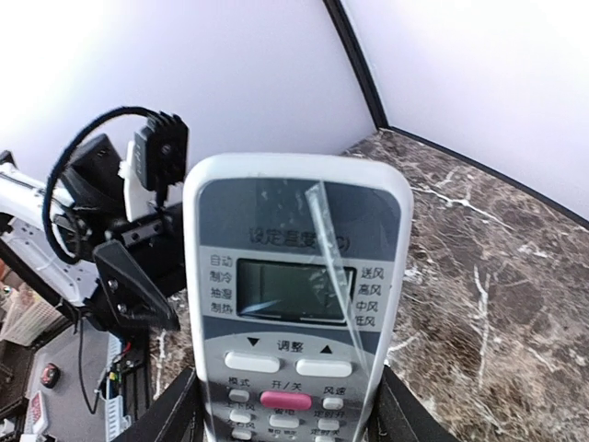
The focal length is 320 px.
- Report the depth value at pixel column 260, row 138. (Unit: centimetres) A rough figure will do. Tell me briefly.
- Close to 72 centimetres.
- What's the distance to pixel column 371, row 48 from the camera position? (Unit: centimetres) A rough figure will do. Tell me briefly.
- Depth: 64 centimetres.
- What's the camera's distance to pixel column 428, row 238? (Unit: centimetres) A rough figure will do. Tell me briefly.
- Roughly 45 centimetres from the viewpoint.
